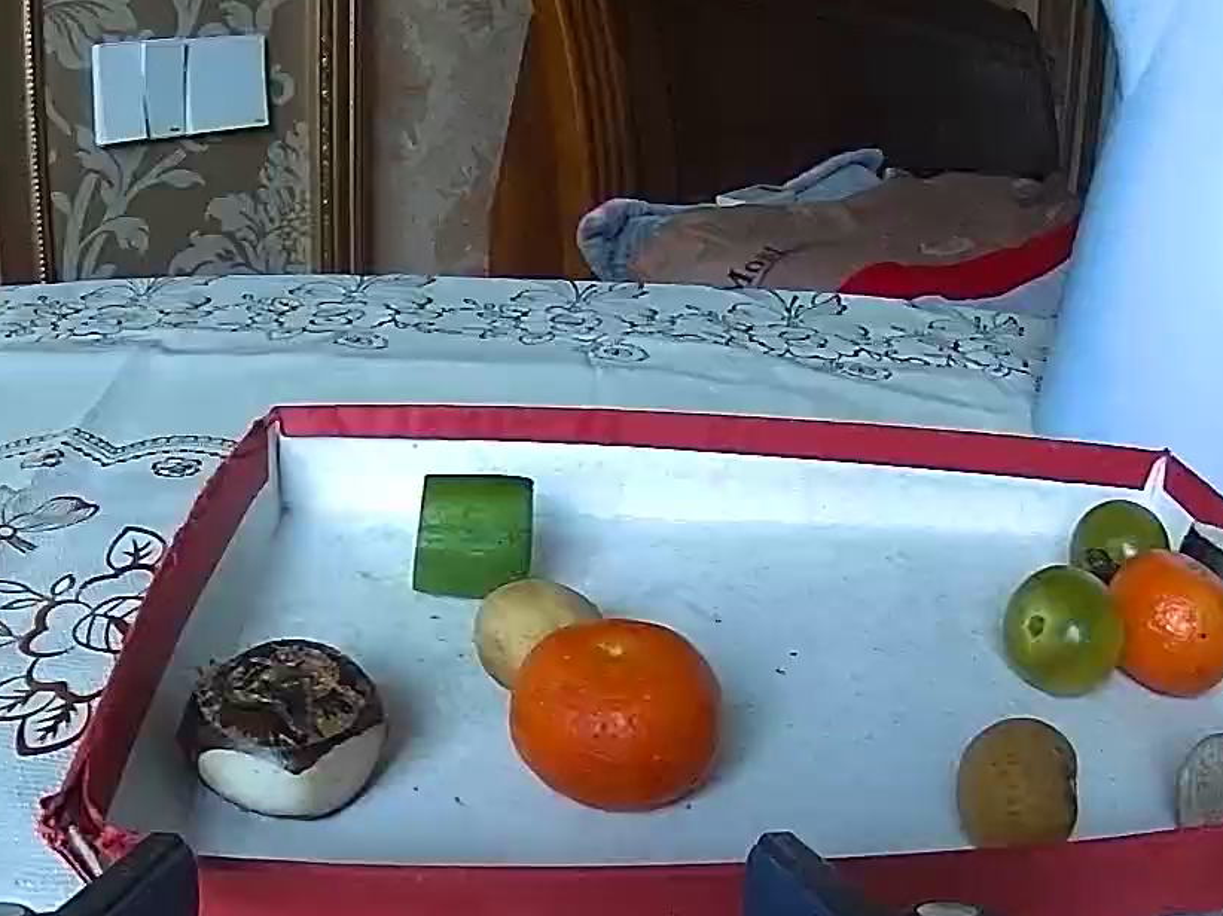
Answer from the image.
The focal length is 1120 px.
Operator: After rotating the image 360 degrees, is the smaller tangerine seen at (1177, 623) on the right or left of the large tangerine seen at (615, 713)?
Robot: Right.
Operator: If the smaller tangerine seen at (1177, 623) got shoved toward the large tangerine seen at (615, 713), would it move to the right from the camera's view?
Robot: No.
